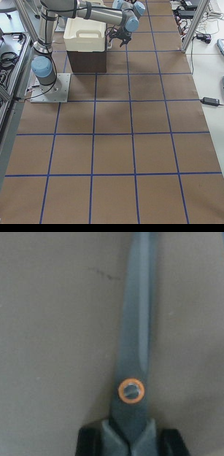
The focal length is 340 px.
the scissors at pixel 133,362 z distance from camera	0.151 m
3D distance between the spot at 44,361 and the spot at 124,239	0.064 m
lens-to-spot at 91,438 distance	0.146 m
camera range to the spot at 175,381	0.158 m
the spot at 42,273 / the scissors at pixel 133,362 distance	0.055 m
camera range to the spot at 124,239	0.145 m
the spot at 91,438 to the spot at 166,269 straight line	0.081 m
